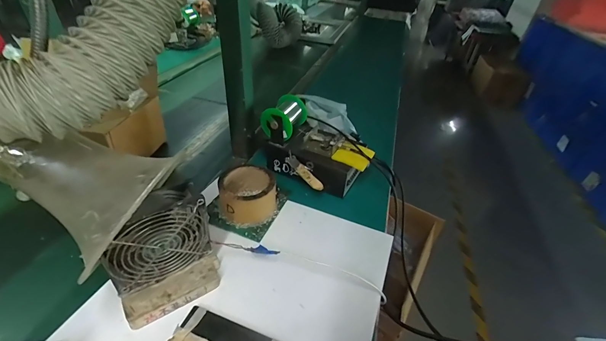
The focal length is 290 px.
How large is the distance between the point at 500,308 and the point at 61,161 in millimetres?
1806

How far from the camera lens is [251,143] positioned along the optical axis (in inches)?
24.46

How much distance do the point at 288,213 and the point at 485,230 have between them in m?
1.610

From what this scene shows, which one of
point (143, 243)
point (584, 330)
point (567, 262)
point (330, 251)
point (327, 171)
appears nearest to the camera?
point (143, 243)

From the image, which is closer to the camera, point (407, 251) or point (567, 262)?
point (407, 251)

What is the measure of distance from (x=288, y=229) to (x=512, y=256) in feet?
5.220

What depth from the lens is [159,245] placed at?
0.342m

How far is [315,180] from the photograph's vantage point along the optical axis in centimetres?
53.3

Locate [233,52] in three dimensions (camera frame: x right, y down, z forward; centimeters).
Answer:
(-12.1, -20.5, 49.5)

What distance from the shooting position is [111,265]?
12.69 inches

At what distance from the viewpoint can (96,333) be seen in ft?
1.099

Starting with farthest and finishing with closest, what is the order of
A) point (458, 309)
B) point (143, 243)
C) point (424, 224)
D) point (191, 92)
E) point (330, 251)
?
point (458, 309) > point (424, 224) > point (191, 92) > point (330, 251) > point (143, 243)

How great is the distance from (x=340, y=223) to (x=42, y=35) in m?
0.442

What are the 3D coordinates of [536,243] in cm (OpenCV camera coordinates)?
(126.1, 39.3, 154.6)

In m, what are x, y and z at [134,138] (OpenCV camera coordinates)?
(-0.320, -0.061, 0.544)

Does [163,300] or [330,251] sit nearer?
[163,300]

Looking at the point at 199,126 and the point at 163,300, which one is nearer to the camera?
the point at 163,300

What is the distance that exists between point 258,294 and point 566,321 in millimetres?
1747

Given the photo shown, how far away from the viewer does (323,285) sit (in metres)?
0.409

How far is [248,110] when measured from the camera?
1.846ft

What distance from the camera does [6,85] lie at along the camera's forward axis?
215 millimetres

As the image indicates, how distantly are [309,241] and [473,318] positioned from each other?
1154mm

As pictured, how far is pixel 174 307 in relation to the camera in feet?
1.209
